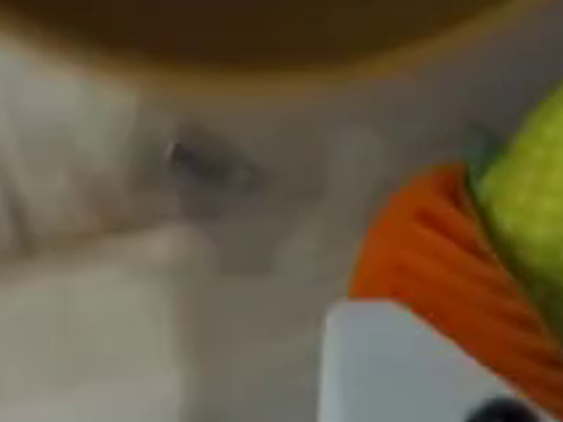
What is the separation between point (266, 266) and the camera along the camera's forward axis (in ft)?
0.914

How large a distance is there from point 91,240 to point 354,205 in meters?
0.074

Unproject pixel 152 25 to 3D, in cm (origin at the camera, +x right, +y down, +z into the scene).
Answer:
(-2.1, -3.1, 16.2)

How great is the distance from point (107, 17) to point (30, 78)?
9.0 centimetres

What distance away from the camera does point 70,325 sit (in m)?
0.276

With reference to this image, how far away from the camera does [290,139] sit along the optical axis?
262 mm

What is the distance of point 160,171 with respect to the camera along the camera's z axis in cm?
25.9

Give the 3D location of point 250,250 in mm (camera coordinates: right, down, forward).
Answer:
(-9, 11, 276)

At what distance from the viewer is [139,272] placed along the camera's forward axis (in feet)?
0.894

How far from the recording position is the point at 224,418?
301 mm

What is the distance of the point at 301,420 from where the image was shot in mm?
307

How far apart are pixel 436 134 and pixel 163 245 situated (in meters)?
0.082

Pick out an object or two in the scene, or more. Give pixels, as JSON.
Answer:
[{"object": "vegetable", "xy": [561, 184]}]

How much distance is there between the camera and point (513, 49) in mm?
261
